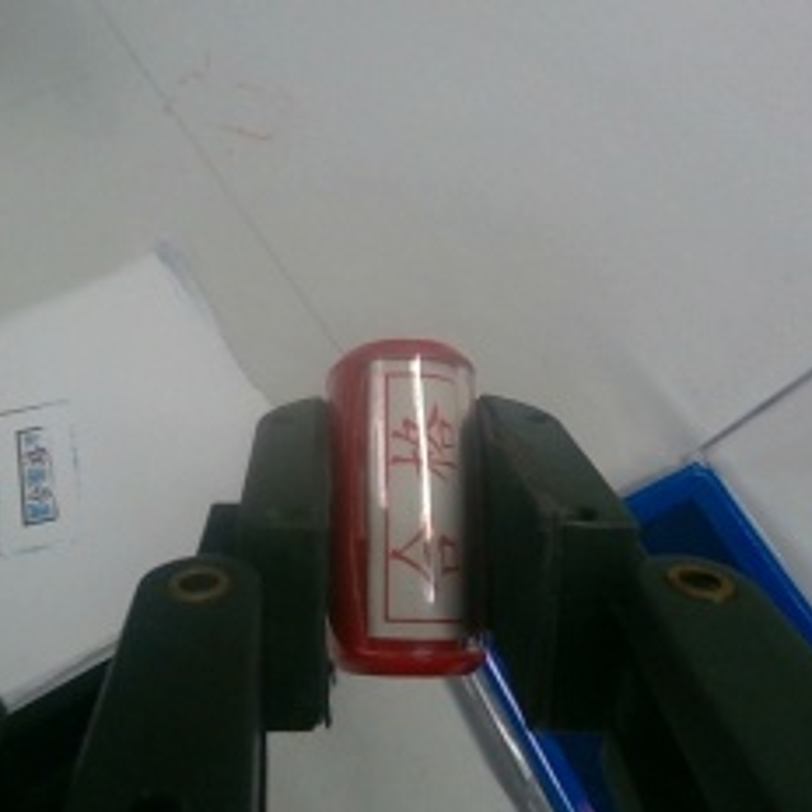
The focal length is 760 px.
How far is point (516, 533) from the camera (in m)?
0.085
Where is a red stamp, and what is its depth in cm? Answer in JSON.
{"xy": [397, 505], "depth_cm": 9.6}
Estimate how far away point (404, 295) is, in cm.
24.6
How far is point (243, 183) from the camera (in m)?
0.266
